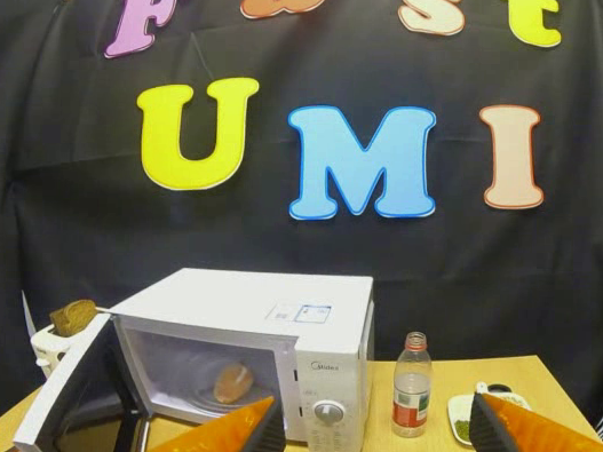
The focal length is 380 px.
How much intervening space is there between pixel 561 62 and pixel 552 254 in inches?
24.59

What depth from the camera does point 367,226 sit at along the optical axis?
0.862 m

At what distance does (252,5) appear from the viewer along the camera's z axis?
32.49 inches

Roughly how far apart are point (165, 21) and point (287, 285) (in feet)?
2.957

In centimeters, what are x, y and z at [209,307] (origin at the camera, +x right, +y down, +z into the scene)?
(-14.8, 14.1, 55.6)

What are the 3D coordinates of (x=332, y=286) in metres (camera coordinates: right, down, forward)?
(0.055, 0.125, 0.658)

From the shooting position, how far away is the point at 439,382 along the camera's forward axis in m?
0.648

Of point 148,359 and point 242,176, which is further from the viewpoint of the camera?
point 242,176

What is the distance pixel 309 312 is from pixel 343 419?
181 millimetres

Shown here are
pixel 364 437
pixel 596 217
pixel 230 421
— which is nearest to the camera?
pixel 230 421

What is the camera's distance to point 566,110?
0.746 meters

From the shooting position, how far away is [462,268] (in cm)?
83.7

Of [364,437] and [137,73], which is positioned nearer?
[364,437]

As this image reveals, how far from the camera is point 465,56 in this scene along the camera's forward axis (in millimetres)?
781

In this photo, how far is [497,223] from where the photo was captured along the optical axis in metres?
0.814

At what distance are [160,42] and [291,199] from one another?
64.4 cm

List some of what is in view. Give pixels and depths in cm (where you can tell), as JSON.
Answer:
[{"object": "microwave oven", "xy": [280, 347], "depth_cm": 45.1}, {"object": "small dish", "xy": [466, 415]}, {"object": "food", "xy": [231, 382], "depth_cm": 53.3}, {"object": "bottle", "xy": [412, 386], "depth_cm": 47.2}]

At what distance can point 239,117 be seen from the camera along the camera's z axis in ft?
2.826
